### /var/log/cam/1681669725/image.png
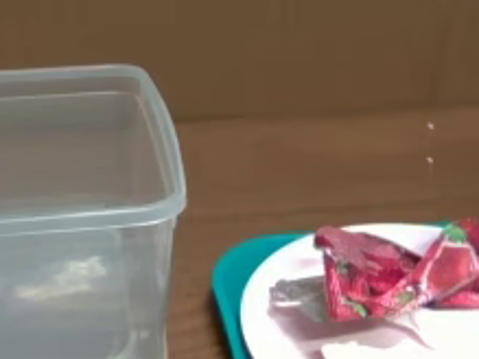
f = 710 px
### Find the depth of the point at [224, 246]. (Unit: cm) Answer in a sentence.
It's roughly 45.2 cm from the lens.

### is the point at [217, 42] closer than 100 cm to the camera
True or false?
true

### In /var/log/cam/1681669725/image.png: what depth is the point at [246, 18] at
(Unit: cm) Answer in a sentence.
Its depth is about 59.6 cm.

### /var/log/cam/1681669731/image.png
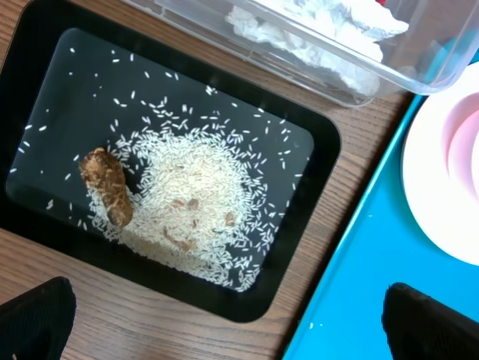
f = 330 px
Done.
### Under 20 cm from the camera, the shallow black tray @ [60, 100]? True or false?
false

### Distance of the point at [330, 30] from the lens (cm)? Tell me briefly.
Around 26.4 cm.

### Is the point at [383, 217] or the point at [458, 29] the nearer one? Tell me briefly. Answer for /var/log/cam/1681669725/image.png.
the point at [383, 217]

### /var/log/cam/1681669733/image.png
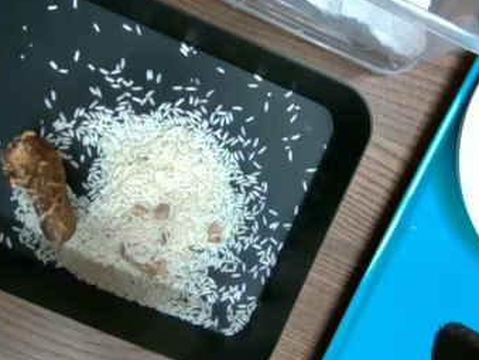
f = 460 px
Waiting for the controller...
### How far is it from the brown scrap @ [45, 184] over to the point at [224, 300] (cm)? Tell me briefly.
Close to 13.5 cm.

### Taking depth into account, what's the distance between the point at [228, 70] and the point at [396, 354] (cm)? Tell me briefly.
About 22.3 cm.

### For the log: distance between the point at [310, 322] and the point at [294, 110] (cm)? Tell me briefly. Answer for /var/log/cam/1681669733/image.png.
Close to 14.3 cm.

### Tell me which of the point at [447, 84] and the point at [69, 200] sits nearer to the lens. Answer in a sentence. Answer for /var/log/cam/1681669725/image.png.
The point at [69, 200] sits closer.

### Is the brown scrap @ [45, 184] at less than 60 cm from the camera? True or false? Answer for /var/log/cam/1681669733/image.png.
true

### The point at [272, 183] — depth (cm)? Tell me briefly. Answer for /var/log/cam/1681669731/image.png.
Roughly 29.9 cm from the viewpoint.

